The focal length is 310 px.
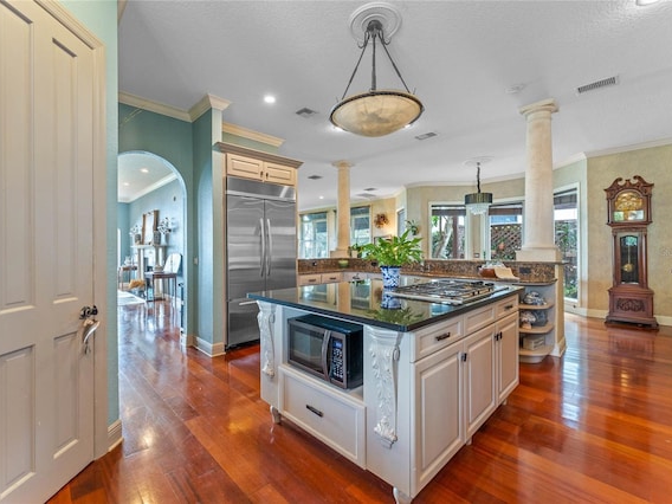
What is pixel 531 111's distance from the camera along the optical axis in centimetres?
375

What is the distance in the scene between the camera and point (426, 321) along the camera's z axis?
145cm

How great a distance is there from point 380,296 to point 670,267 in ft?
18.4

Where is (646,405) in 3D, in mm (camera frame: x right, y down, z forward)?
(2414, 1194, 2546)

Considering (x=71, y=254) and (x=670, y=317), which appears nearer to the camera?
(x=71, y=254)

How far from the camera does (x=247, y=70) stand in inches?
116

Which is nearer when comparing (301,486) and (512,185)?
(301,486)

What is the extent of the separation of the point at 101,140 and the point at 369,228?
9.47 meters

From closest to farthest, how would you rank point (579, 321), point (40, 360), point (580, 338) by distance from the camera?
point (40, 360) → point (580, 338) → point (579, 321)

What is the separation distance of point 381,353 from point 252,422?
4.28 feet

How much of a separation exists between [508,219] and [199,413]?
7949mm

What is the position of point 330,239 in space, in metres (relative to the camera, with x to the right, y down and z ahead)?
(-0.24, -0.49, 12.34)

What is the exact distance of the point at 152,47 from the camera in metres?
2.59

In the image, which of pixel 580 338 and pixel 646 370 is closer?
pixel 646 370

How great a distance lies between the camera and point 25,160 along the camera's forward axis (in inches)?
55.6

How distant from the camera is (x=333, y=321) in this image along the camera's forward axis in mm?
1960

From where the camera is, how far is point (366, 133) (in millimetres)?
2207

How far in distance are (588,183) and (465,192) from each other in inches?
112

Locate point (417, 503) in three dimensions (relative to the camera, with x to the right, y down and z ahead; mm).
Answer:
(383, 1198, 1513)

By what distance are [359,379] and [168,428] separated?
1418 mm

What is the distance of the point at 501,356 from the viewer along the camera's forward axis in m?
2.24

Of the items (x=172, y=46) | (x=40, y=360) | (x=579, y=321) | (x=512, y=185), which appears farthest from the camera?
(x=512, y=185)

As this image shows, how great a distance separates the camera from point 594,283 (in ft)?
18.5
